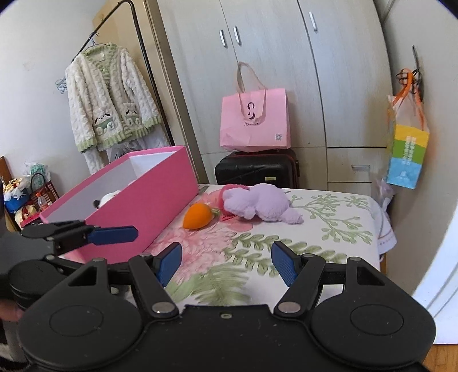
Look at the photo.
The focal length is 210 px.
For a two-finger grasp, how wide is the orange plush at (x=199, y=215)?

5.3 centimeters

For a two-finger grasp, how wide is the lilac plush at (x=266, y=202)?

5.6 centimeters

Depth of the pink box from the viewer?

35.5 centimeters

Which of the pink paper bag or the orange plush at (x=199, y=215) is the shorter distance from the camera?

The orange plush

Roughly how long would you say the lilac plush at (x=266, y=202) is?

10.5 centimeters

